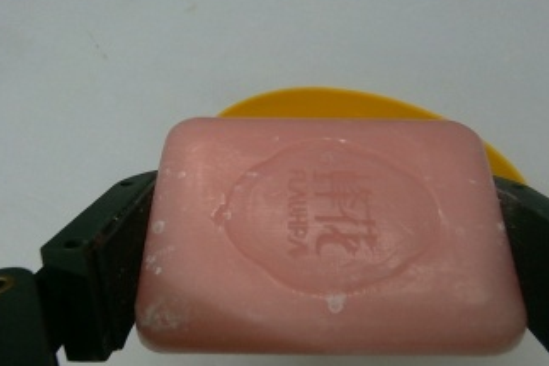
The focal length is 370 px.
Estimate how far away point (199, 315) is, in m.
0.066
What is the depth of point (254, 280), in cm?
6.8
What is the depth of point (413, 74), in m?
0.220
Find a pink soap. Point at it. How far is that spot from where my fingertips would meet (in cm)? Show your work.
Where the fingertips would meet: pixel (314, 200), depth ≈ 11.2 cm
Pink soap: pixel (325, 237), depth ≈ 7.2 cm
Ahead = object depth - fingertip depth = 7.2 - 11.2 = -4.0 cm
Right of the fingertips ≈ -0.1 cm
Down from the fingertips ≈ 0.5 cm
Distance = √(ahead² + right² + down²) = √((-4.0)² + (-0.1)² + 0.5²) = 4.0 cm
